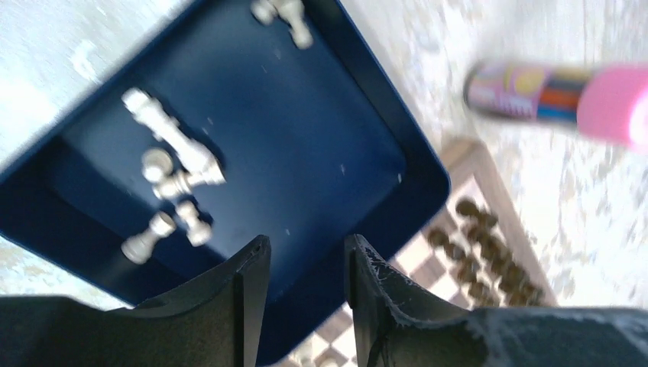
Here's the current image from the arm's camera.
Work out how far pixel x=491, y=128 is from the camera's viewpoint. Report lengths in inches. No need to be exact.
11
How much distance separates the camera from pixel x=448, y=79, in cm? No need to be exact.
26
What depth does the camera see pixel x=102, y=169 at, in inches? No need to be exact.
8
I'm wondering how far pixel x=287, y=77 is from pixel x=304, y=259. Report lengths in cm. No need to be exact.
14
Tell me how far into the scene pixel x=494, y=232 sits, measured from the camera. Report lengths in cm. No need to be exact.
30
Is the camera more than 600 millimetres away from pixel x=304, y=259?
Nope.
